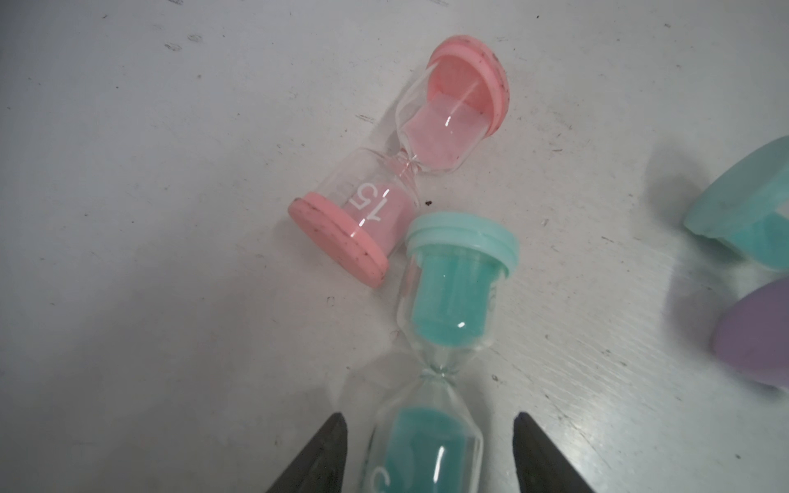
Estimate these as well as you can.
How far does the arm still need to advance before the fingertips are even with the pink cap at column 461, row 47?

Counting only the direction the gripper points, the pink cap at column 461, row 47 is ahead of the jaw tips by 8.5 centimeters.

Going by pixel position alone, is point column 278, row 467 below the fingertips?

Yes.

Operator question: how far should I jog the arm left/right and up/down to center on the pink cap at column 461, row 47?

To line the gripper up with the pink cap at column 461, row 47, it should move 2.2 centimeters right and 11.1 centimeters up.

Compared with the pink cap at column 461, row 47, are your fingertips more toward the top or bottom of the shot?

The fingertips are closer to the bottom edge than the pink cap at column 461, row 47.

